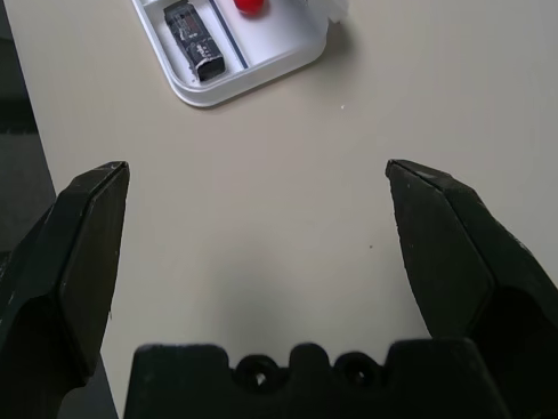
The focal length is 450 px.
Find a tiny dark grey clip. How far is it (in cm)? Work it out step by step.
Pixel: (193, 39)
Edge pixels: (179, 47), (209, 32)
Span in the image = √((209 - 179)² + (47 - 32)²) = 34 px
Real span ≈ 1.7 cm
Depth = focal length × real span / span in the image = 450 × 1.7 / 34 = 22.5 cm
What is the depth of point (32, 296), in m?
0.073
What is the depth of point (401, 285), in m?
0.195
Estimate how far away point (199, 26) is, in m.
0.235
